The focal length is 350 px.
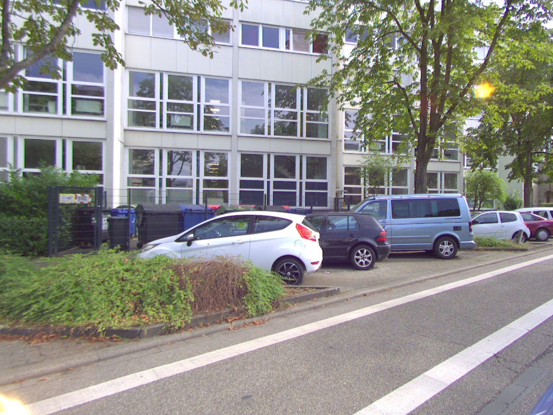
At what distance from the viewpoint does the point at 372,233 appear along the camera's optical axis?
856cm

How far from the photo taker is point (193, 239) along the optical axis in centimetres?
677

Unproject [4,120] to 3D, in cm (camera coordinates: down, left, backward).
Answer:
(-346, 1118, -1476)

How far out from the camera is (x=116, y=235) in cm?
1069

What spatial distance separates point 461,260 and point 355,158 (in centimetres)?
1465

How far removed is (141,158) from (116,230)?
1205 centimetres

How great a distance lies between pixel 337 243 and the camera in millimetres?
8648

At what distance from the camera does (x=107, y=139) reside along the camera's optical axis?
1543 centimetres

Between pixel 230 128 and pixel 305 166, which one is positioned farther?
pixel 305 166

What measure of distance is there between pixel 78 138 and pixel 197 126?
529 centimetres

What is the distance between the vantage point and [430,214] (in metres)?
10.4

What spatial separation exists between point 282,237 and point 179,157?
17.4 m

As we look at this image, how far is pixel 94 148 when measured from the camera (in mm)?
18696

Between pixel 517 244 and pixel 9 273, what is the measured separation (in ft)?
47.6

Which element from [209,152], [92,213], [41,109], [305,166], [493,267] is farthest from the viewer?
[305,166]

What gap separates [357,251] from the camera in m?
8.48

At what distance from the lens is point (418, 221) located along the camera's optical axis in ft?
34.2

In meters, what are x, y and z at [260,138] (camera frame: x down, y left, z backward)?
(-3.55, 0.83, -18.35)

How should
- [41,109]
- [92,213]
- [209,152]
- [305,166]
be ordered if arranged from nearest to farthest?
[92,213] < [41,109] < [209,152] < [305,166]

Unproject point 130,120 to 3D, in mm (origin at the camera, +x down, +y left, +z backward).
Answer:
(-4415, 7667, -18587)

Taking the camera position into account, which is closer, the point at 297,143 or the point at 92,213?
the point at 92,213

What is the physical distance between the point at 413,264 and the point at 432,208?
240cm

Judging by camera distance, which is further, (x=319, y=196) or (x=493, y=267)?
(x=319, y=196)
